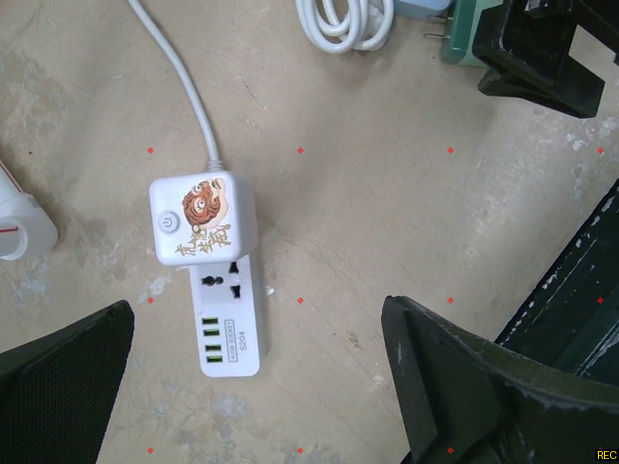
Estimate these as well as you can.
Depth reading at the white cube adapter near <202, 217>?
9.9 inches
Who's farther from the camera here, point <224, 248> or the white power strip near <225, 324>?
the white power strip near <225, 324>
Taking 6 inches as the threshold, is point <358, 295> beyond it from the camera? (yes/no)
yes
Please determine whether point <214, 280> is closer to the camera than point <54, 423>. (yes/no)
no
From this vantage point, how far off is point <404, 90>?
12.8 inches
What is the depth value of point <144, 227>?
13.7 inches
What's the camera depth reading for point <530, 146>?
12.8 inches
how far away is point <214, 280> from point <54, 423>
9.1 inches
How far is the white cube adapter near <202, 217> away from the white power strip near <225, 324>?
4.2 inches
